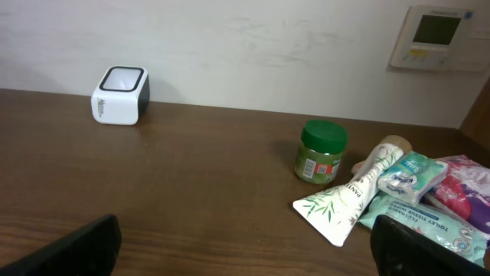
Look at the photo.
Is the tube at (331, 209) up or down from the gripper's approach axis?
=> down
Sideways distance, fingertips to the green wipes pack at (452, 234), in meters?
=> right: 0.235 m
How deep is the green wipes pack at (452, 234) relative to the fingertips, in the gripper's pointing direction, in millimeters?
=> 137 mm
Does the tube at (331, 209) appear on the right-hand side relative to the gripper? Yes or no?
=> yes
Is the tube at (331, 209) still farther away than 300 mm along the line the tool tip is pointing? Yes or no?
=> no
